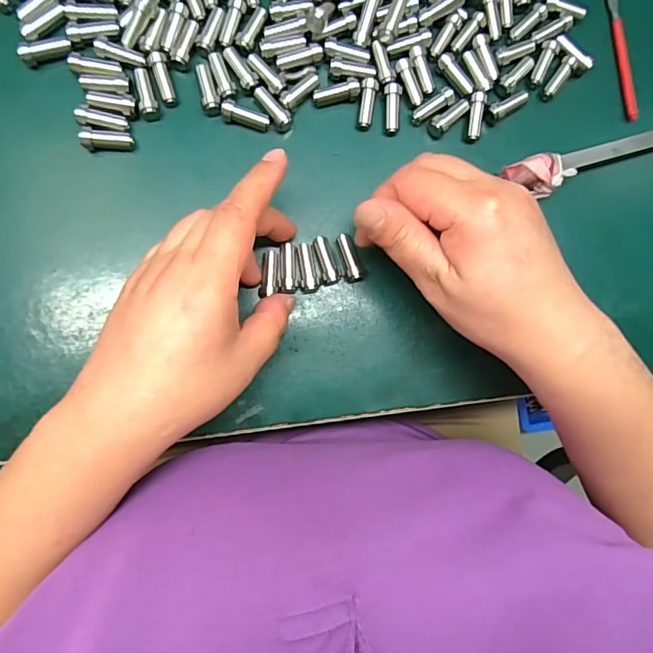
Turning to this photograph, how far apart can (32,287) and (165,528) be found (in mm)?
151

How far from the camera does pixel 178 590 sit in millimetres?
185

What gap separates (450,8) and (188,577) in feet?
1.059

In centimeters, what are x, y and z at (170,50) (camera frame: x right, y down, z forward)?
(-8.6, -15.3, 27.0)

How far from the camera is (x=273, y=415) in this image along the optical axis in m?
0.275

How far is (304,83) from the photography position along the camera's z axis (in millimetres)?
278

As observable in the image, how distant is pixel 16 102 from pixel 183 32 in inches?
3.98

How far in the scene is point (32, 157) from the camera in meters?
0.269

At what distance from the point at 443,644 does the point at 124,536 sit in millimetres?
135

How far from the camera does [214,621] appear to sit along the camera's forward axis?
0.582 feet

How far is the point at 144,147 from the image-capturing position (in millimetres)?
277

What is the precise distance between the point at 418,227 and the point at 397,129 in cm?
9.6

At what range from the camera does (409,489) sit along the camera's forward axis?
0.761ft

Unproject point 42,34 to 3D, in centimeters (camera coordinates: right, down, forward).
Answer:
(-15.4, -15.8, 26.3)

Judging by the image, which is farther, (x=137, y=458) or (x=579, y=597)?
(x=137, y=458)

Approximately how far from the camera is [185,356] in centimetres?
20.7

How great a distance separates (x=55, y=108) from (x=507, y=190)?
0.247 meters

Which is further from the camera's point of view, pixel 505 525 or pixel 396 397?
pixel 396 397

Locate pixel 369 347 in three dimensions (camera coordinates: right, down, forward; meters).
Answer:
(0.025, 0.012, 0.283)

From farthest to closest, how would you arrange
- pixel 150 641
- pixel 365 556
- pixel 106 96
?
pixel 106 96
pixel 365 556
pixel 150 641

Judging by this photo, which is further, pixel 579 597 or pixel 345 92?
pixel 345 92

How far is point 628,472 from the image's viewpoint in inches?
9.48

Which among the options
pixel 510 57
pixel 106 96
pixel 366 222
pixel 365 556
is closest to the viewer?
pixel 365 556
